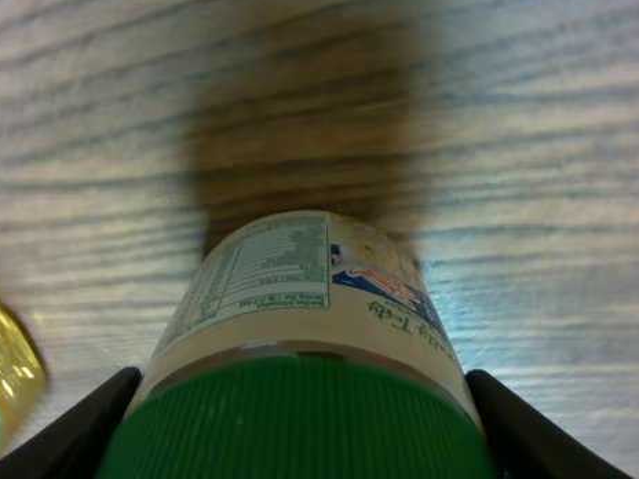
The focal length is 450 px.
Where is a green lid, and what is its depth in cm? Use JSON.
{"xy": [283, 416], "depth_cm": 5.7}
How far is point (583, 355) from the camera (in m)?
0.137
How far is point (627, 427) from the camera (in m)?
0.150
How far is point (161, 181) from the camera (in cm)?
12.0
